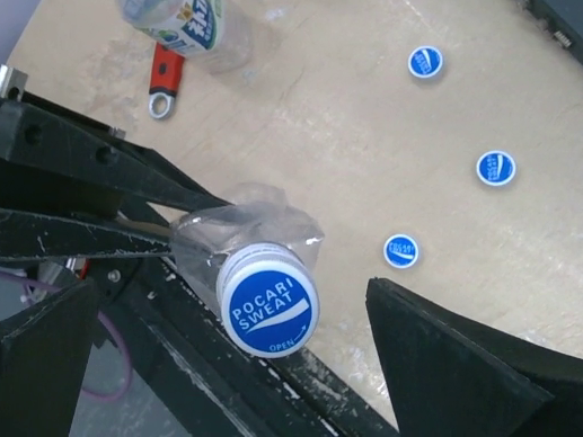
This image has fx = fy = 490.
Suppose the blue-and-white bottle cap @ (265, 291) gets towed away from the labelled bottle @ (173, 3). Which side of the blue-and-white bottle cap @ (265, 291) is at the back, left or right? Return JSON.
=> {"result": "left"}
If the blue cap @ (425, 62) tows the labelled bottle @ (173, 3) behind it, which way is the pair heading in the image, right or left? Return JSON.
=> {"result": "right"}
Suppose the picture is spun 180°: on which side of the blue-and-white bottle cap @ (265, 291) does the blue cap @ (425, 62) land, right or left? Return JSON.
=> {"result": "left"}
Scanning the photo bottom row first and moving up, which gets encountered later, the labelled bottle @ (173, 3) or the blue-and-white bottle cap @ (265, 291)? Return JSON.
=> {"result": "the labelled bottle"}
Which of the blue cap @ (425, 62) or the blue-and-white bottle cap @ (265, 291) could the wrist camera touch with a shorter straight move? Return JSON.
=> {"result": "the blue-and-white bottle cap"}
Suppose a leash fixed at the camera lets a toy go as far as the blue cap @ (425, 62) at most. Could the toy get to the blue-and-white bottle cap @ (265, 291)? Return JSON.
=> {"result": "yes"}
